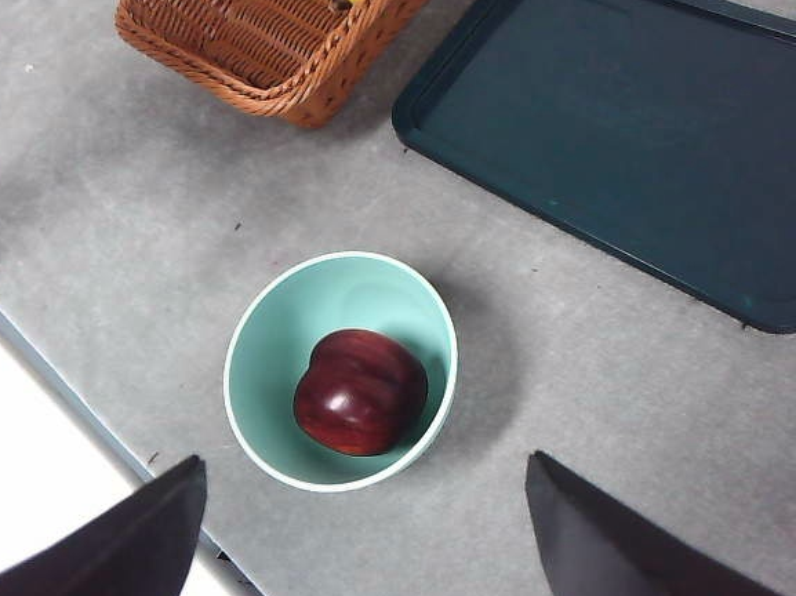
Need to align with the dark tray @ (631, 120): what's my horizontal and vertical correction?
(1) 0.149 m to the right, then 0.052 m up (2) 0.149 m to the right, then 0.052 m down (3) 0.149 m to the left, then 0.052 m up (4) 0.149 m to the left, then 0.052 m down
(1)
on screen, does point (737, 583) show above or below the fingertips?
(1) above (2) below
(2)
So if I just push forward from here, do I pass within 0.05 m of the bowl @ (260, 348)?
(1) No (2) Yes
(1)
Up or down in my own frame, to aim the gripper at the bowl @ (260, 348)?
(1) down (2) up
(1)
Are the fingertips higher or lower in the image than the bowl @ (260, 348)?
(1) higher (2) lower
(2)
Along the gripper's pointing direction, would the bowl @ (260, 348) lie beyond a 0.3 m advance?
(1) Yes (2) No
(2)
